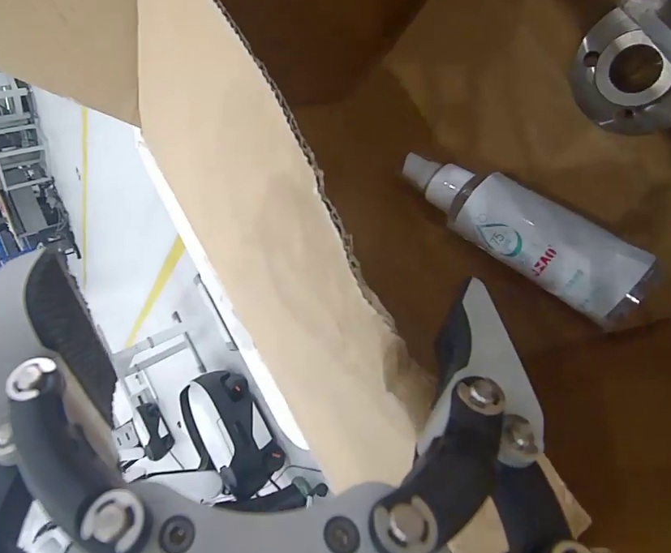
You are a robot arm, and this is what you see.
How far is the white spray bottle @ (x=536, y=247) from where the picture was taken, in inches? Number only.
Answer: 8.2
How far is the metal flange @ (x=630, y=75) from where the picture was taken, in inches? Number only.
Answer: 7.2
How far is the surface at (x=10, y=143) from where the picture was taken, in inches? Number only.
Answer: 153.9
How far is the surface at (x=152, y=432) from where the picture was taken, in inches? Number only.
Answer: 156.6
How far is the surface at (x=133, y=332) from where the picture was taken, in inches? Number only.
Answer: 155.1
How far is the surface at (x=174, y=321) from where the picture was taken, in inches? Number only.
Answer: 108.7
